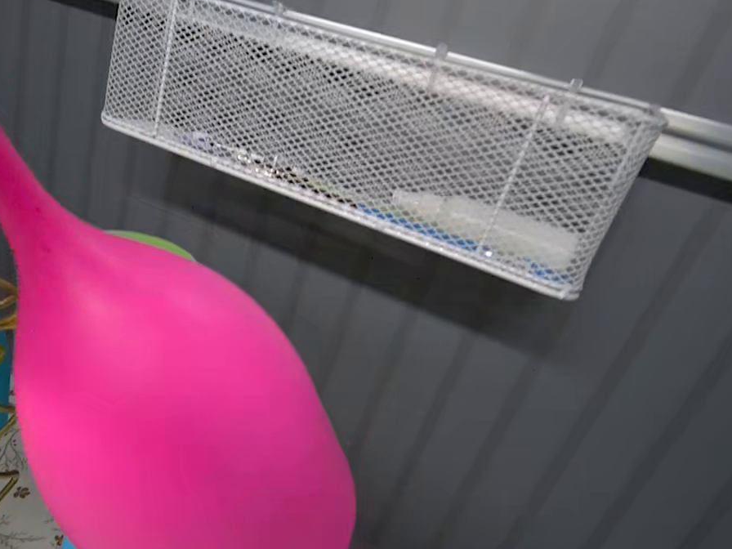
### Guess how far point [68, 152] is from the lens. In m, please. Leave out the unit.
0.609

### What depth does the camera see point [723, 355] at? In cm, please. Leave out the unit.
51.3

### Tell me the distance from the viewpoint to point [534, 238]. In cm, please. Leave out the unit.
39.7

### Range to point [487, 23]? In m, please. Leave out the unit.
0.500

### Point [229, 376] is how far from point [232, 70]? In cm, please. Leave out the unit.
37.9

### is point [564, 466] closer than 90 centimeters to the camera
yes

